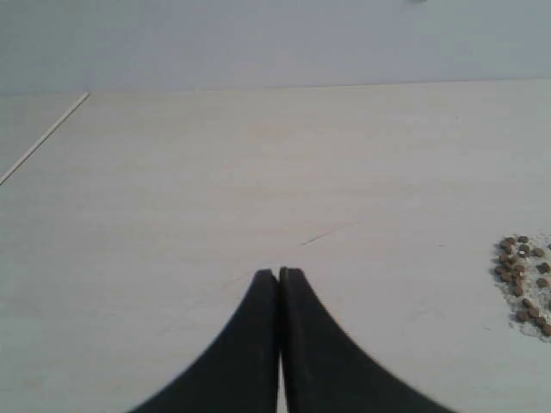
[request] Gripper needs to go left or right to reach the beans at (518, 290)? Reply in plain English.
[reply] Right for the beans at (518, 290).
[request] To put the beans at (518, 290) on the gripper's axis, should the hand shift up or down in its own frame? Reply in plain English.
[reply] The gripper should go down.
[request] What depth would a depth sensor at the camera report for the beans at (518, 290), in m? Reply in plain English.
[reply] I'd say 0.323 m.
